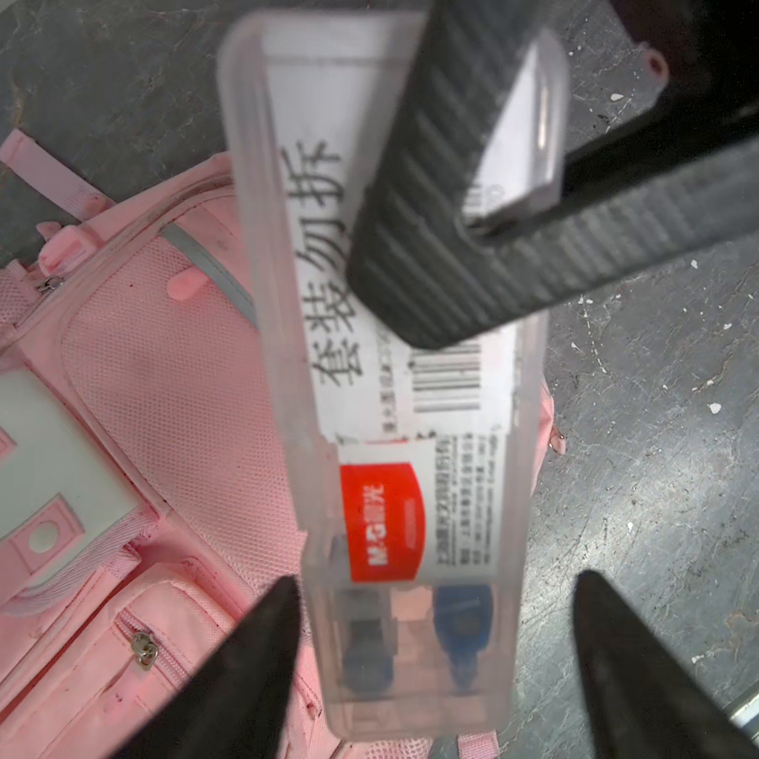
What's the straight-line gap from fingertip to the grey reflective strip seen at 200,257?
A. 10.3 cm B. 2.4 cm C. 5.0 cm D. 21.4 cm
D.

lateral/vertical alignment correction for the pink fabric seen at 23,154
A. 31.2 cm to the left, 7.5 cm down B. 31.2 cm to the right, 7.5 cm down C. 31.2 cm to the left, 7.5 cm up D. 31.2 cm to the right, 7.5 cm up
C.

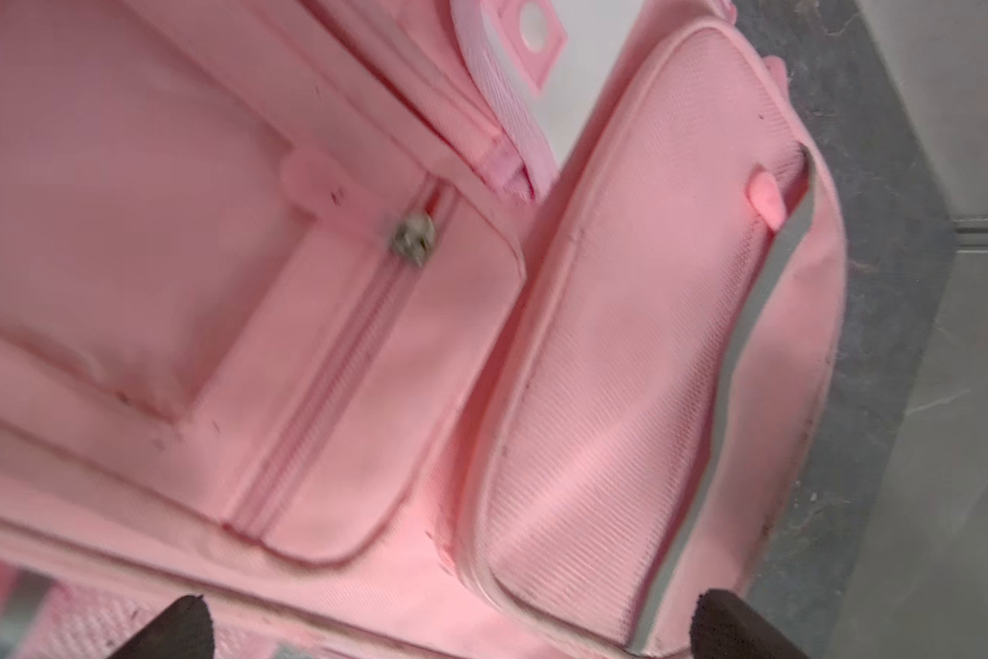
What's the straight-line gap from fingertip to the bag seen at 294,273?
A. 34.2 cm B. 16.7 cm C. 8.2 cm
C.

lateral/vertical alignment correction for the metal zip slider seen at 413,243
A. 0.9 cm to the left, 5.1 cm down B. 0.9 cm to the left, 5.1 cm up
B.

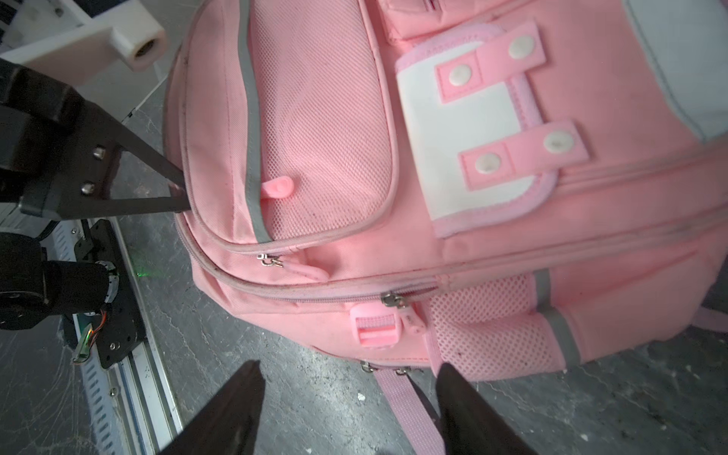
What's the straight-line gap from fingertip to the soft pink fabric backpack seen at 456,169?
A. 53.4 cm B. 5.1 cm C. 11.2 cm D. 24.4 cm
C.

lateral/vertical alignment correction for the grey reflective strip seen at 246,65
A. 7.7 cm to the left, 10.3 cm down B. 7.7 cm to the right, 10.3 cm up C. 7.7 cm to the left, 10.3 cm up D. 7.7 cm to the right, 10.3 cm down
C.

